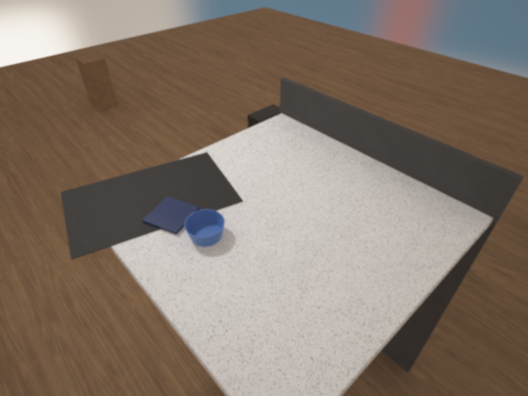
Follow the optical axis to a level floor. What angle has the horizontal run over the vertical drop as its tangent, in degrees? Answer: 49
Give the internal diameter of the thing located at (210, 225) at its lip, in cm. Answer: 9.6
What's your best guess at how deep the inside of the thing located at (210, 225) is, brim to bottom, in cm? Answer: 3.9
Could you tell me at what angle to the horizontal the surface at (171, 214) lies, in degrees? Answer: 0
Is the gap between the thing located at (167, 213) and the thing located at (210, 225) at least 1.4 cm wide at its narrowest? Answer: yes
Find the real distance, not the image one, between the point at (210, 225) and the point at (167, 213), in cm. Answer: 12.6
